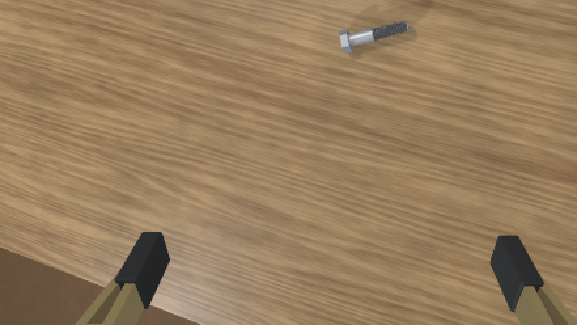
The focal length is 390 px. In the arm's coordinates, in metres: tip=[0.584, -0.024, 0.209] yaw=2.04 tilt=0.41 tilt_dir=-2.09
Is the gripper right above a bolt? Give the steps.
Bolt: pixel (370, 34)
Going straight down, the gripper lands at: (393, 126)
Offset right in the picture ≈ -0.019 m
Offset up in the picture ≈ 0.073 m
Picture right, in the arm's axes = (cos(yaw), sin(yaw)) = (cos(2.04), sin(2.04)) = (-0.452, 0.892)
Picture up, in the arm's axes = (-sin(yaw), cos(yaw)) = (-0.892, -0.452)
Move = offset right * picture right + offset up * picture up = -0.019 * (-0.452, 0.892) + 0.073 * (-0.892, -0.452) = (-0.057, -0.050) m
Goal = tip + move = (0.584, -0.024) + (-0.057, -0.050) = (0.527, -0.074) m
Length of the move = sqrt((-0.057)^2 + (-0.050)^2) = 0.076 m
Lined up (within 0.02 m)? 0.076 >= 0.02, so no
